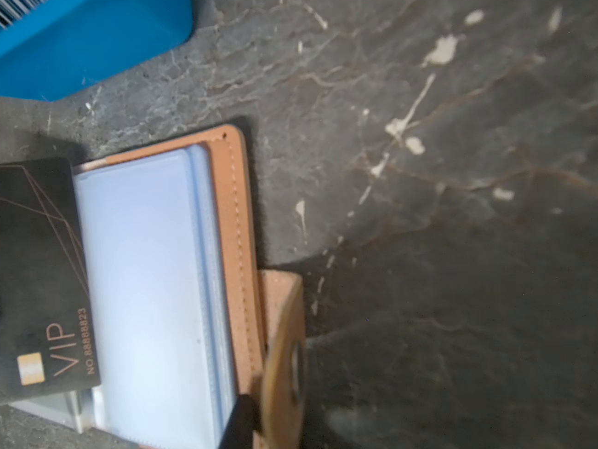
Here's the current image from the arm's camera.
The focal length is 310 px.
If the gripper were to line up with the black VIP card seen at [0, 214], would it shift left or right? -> left
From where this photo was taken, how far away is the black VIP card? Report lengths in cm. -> 12cm
